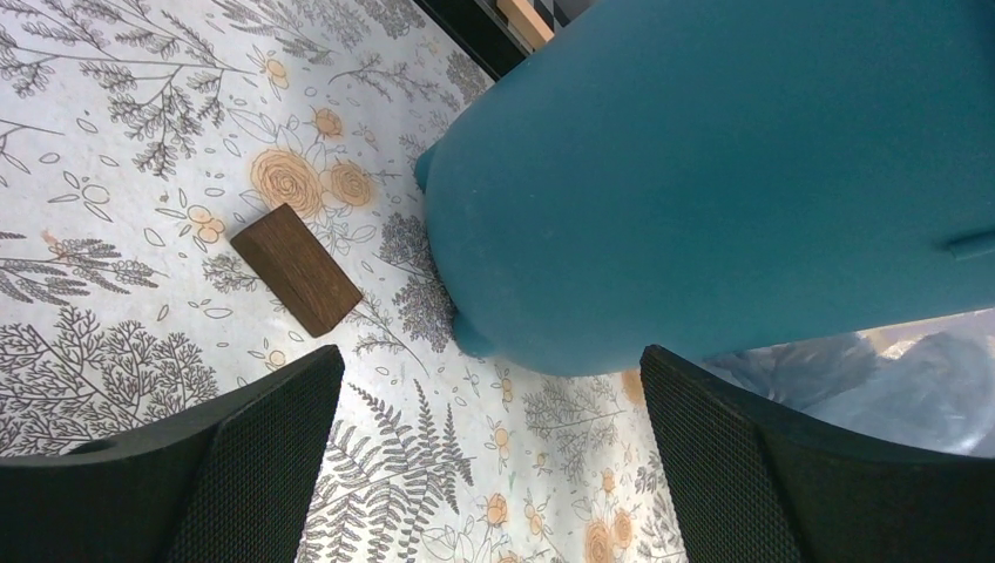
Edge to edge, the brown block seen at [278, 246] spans 1.2 inches.
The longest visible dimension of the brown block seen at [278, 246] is 2.3 inches.
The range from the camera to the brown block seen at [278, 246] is 9.1 inches.
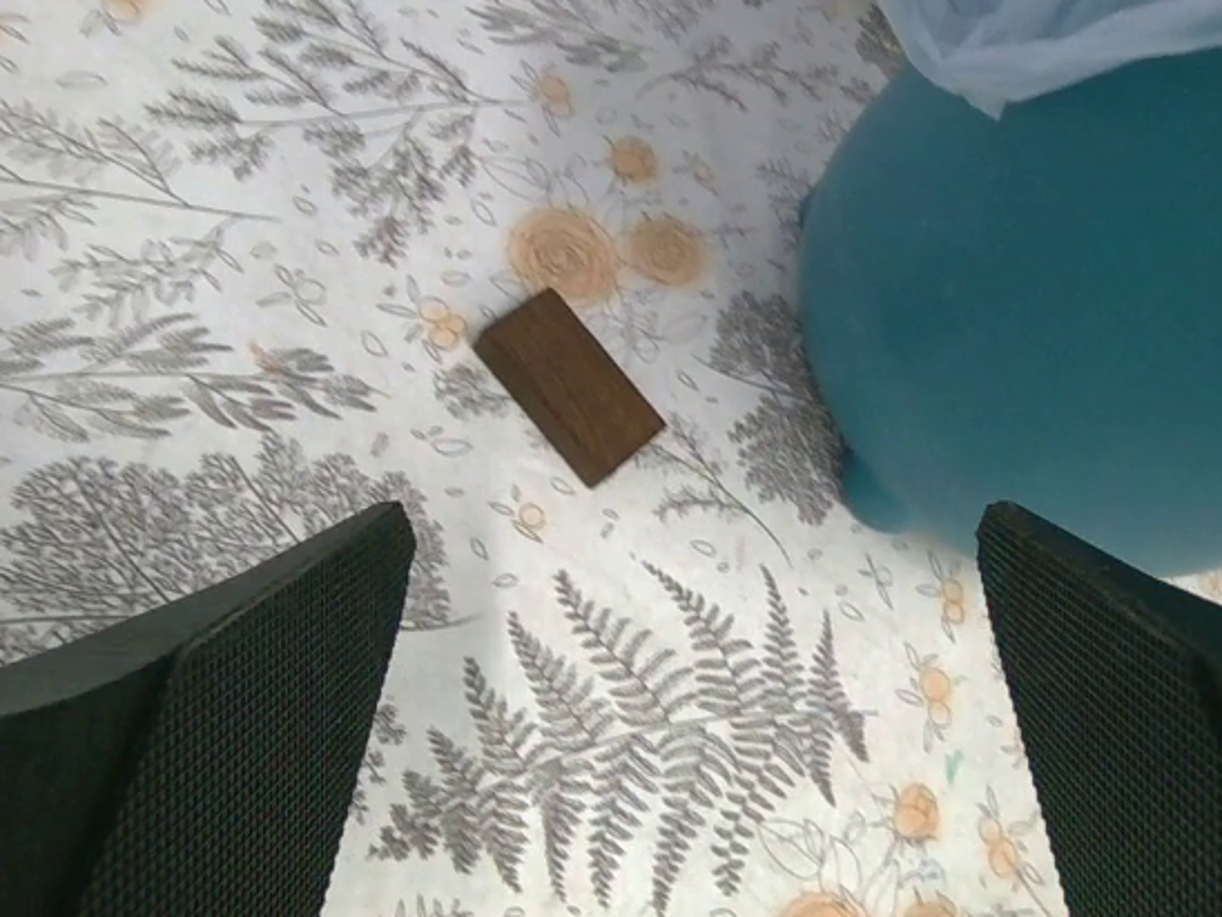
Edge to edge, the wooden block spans 1.2 inches.
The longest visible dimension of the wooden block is 2.3 inches.
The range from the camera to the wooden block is 11.8 inches.
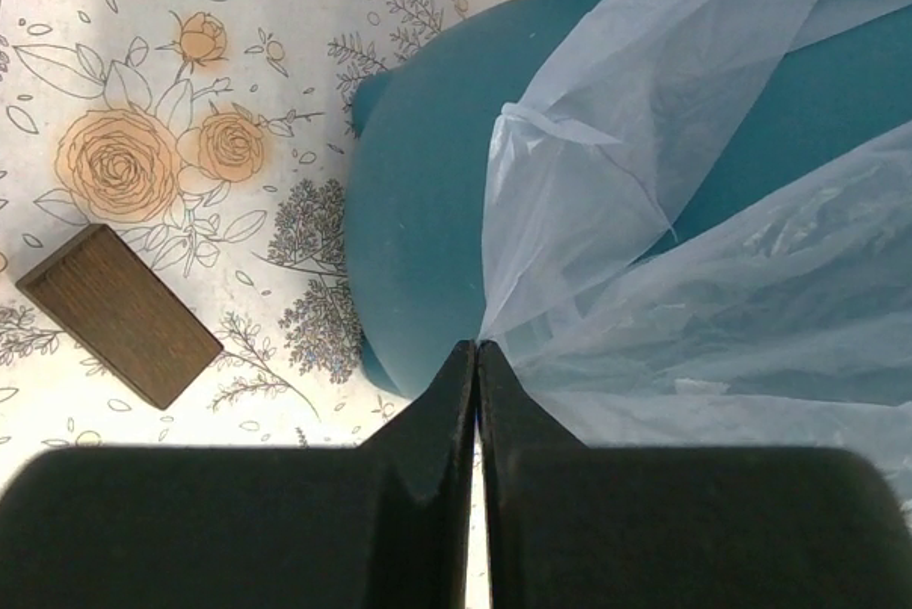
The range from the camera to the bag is 5.1 inches.
